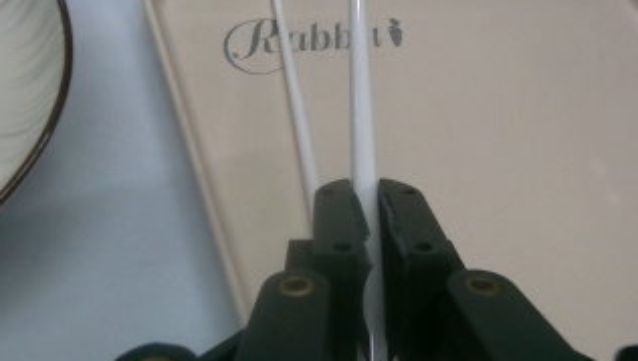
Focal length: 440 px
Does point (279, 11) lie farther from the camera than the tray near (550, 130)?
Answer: No
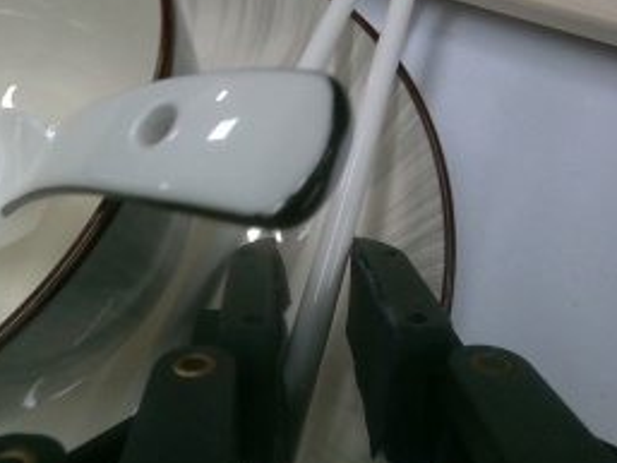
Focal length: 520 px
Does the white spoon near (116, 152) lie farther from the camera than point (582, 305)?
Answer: No
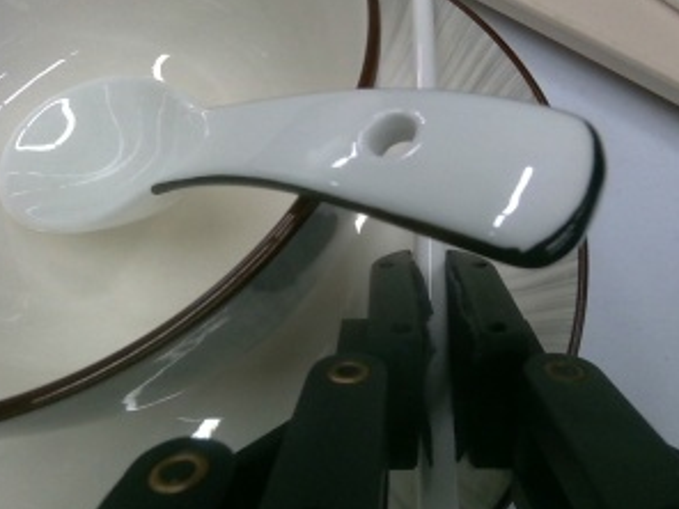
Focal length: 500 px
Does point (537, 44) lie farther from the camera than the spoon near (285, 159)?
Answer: Yes
